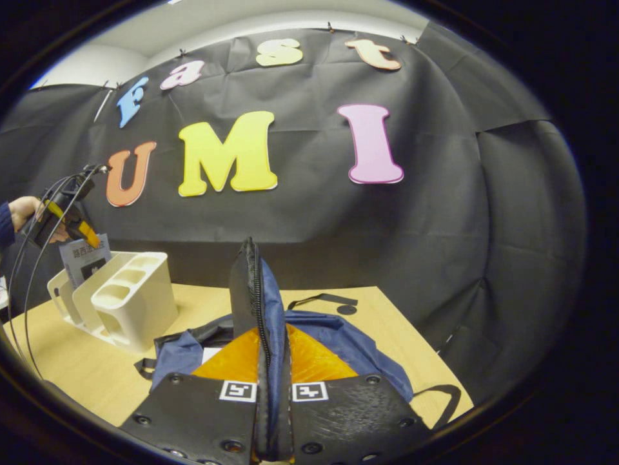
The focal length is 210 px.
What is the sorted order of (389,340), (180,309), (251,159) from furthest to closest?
(251,159) → (180,309) → (389,340)

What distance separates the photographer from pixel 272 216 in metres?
0.624

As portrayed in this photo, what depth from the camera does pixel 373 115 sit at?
0.547 meters

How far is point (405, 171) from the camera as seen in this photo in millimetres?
575

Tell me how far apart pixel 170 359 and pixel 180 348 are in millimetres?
37

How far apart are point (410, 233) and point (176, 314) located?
72.8 cm

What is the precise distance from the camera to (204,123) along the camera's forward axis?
598 mm

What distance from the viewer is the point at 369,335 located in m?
0.420

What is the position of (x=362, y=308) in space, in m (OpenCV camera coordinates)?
(0.159, 0.236, 0.555)

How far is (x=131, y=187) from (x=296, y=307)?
32.52 inches

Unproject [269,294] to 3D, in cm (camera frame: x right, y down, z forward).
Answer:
(-2.7, 4.9, 14.0)

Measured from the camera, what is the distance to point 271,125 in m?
0.592

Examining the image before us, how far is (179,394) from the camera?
0.136 feet

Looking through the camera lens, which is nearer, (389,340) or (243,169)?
(389,340)

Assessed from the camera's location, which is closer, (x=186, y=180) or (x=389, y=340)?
(x=389, y=340)

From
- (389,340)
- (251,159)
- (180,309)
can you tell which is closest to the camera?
(389,340)

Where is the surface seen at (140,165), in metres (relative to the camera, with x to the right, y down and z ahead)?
(-0.649, -0.333, 0.610)

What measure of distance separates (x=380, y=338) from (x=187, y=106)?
105.5 cm

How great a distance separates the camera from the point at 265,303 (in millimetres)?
135

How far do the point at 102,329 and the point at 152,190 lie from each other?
1.925 feet

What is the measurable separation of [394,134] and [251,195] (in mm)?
497

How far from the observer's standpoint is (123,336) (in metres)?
0.249

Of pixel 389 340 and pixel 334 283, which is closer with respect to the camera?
pixel 389 340
